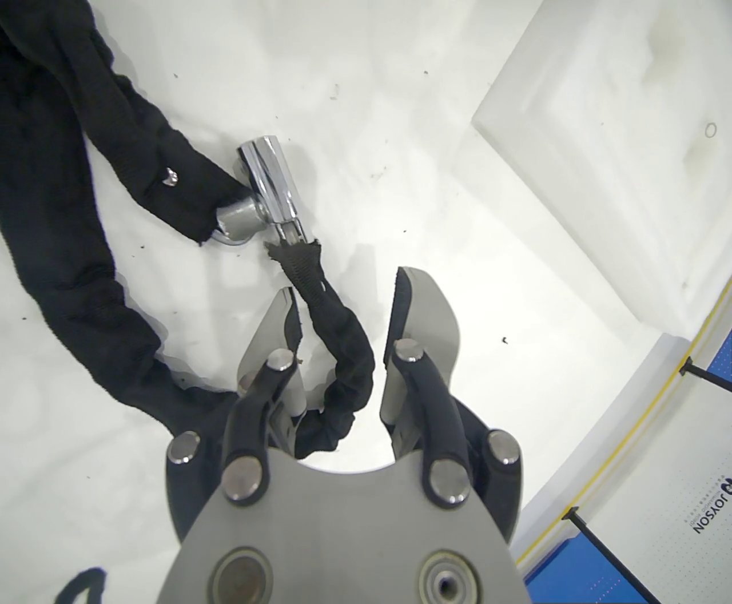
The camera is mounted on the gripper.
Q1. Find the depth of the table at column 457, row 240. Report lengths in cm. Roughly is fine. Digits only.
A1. 17

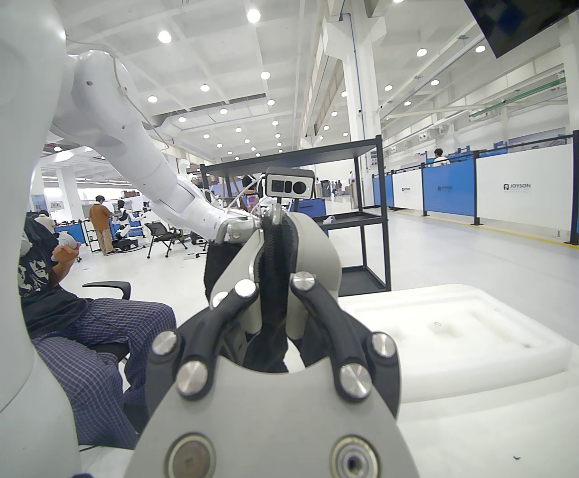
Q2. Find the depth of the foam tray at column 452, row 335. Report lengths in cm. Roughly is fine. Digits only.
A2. 34

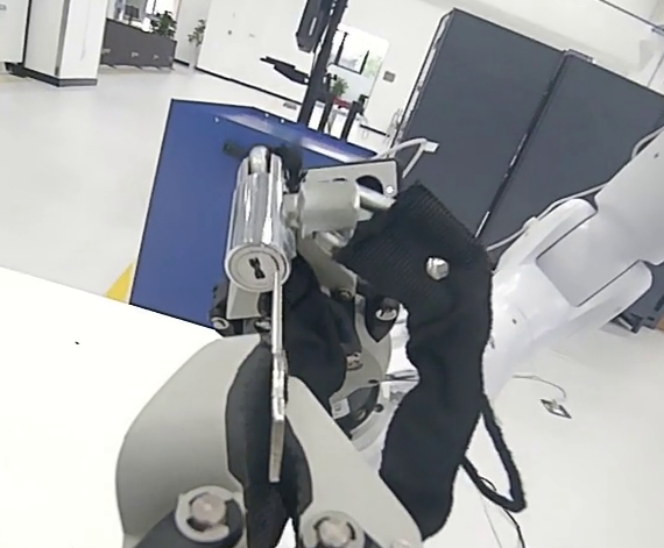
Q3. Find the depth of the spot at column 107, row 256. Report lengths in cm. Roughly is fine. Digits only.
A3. 241

